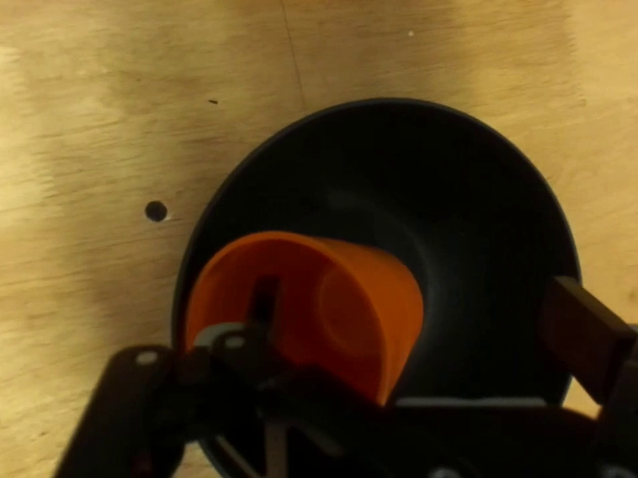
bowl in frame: Yes
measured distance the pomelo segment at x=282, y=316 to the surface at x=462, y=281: No pomelo segment in view
